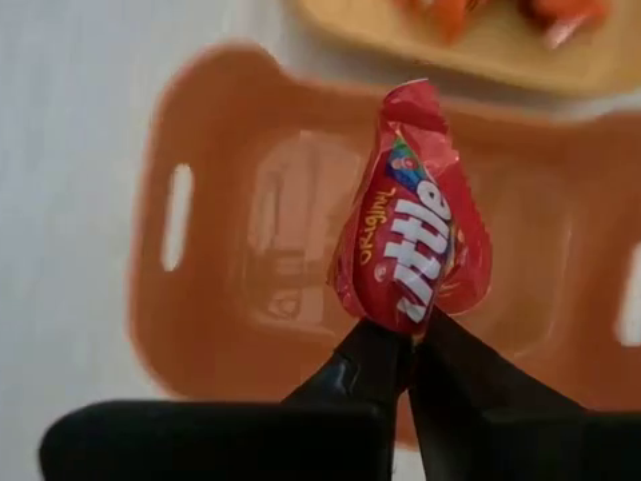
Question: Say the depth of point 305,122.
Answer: The camera is 16.4cm from point 305,122.

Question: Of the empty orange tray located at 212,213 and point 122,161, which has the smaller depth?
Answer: Looks like the empty orange tray located at 212,213.

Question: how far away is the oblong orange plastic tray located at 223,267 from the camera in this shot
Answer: Depth: 17.0cm.

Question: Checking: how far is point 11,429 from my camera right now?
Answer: Close to 19.2cm.

